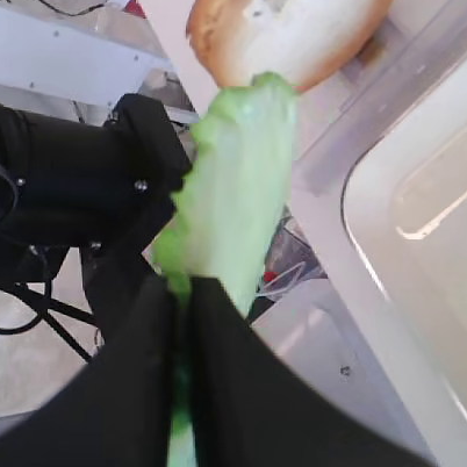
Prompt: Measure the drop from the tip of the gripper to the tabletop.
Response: 171 mm

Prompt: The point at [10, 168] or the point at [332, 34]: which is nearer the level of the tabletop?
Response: the point at [332, 34]

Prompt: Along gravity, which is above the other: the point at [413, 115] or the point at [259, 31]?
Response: the point at [259, 31]

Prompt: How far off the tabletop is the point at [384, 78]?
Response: 0 mm

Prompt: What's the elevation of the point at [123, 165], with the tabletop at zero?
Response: 21 mm

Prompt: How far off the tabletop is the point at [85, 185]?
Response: 48 mm

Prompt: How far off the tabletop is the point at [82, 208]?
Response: 42 mm

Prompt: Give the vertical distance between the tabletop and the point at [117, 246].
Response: 0 mm

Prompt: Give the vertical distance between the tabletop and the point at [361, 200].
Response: 17 mm

